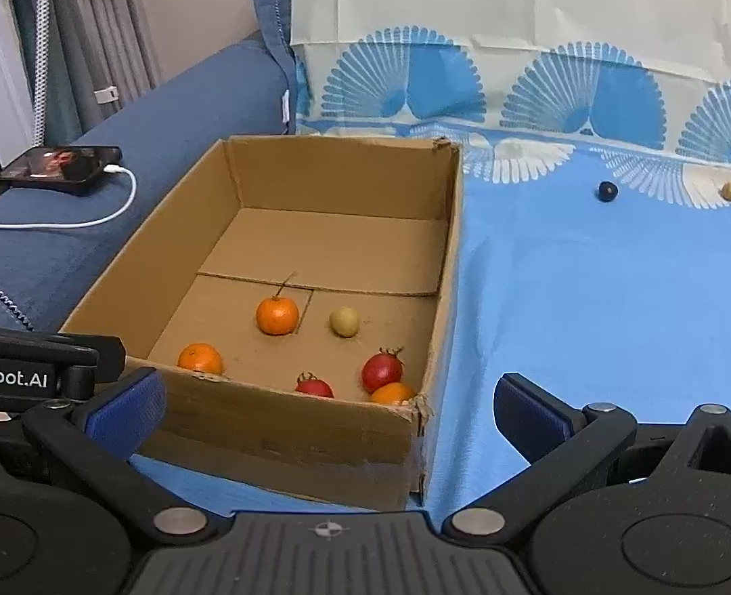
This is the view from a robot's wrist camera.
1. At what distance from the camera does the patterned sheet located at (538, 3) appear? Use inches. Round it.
25 in
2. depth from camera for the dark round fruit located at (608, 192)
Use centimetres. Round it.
62 cm
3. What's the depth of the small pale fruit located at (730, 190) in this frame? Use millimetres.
592 mm
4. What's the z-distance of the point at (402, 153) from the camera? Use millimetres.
539 mm
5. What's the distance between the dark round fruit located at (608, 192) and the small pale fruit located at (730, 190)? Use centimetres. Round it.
21 cm
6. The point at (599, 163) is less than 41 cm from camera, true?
no
